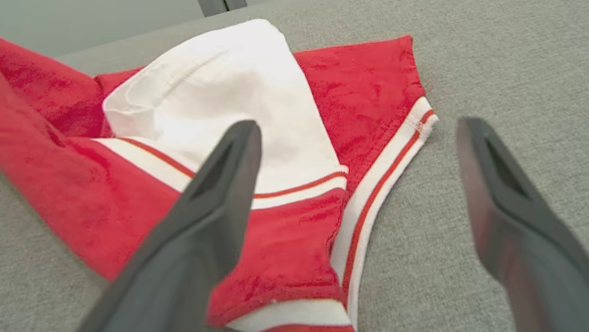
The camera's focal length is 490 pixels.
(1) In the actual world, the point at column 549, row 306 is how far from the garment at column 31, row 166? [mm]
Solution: 247 mm
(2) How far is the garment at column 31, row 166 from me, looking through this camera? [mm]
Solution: 253 mm
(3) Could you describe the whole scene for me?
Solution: A red and white piece of clothing lies loosely crumpled on a grey, textured surface, with white bands and red stripes along some of its edges. Two dark grey gripper fingers, blurred and held apart, reach in from the bottom and right of the view.
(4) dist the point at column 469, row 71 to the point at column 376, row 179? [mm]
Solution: 106 mm
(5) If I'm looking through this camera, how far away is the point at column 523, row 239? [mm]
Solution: 76 mm
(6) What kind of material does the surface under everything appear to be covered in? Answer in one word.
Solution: Fabric
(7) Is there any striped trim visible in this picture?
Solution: Yes, there are striped bands along some of the cloth edges.
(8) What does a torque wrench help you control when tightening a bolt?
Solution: How much turning force is applied
